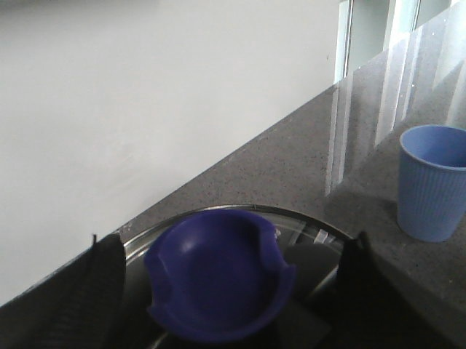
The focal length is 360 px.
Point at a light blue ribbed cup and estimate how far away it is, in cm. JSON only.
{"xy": [432, 153], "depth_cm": 38.0}
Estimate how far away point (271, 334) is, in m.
0.15
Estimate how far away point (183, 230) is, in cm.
16.1
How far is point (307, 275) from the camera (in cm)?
20.0
